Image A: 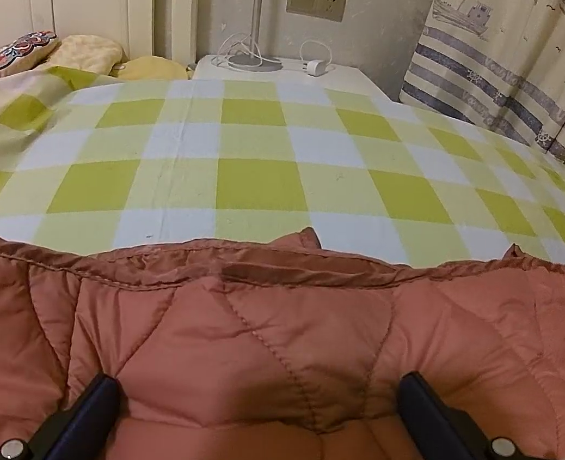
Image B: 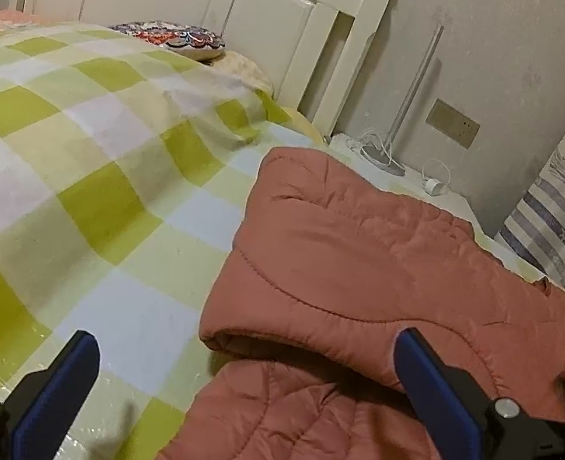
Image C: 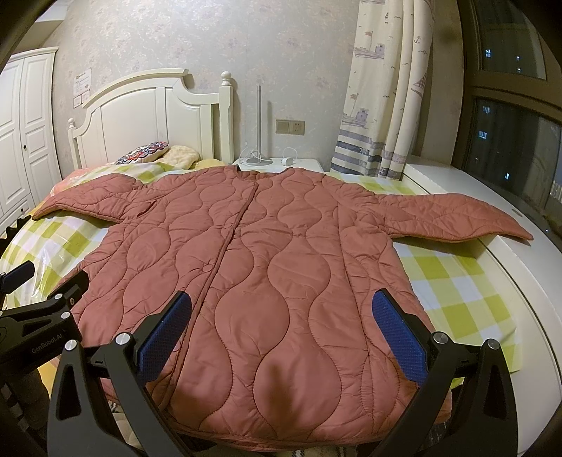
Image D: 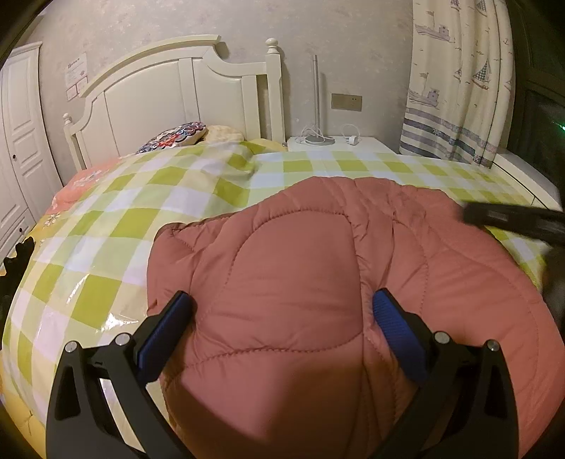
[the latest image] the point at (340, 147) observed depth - 37.9 inches
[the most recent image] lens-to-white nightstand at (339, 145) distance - 38.6 inches
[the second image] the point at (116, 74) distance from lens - 11.1 inches
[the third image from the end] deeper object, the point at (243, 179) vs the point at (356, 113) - the point at (356, 113)
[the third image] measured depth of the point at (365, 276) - 10.2 inches
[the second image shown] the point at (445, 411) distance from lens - 3.1 inches
